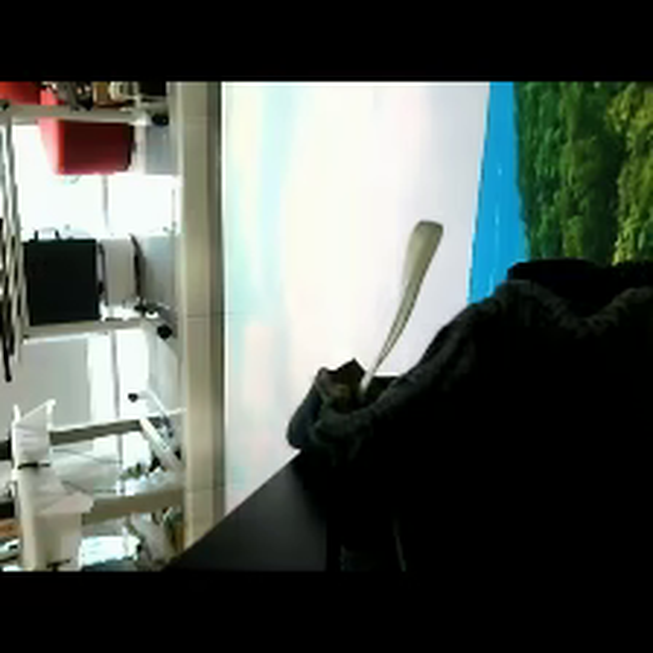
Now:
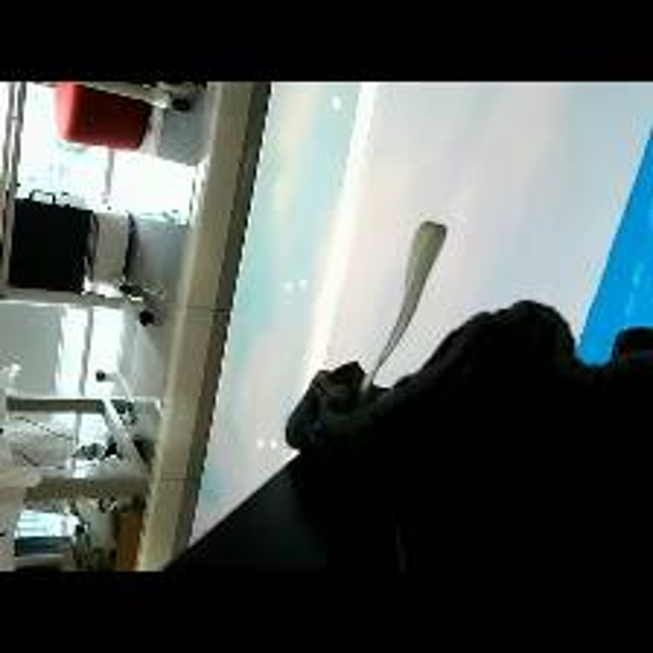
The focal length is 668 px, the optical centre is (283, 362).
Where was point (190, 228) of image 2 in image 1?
[180, 239]
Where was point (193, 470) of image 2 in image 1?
[218, 455]
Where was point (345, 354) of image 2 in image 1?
[318, 322]
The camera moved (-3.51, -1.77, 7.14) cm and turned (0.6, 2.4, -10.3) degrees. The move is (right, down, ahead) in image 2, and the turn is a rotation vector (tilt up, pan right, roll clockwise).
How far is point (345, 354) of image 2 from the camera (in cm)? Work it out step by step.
In image 1: (318, 322)
Lens distortion: small
Corrected for the turn = (318, 322) rotated by (-0.6, -2.4, 10.3) degrees = (296, 333)
Shift in x = 296 - 345 = -49 px
Pixels from centre = 296 - 283 = 13 px
Depth = (focal length · move right - pixels from centre · move ahead) / shift = (668 · (-3.51) - 13 · 7.14) / (-49) = (-2344.68 - 92.82) / (-49) = -2437.5 / (-49) = 49.7 cm
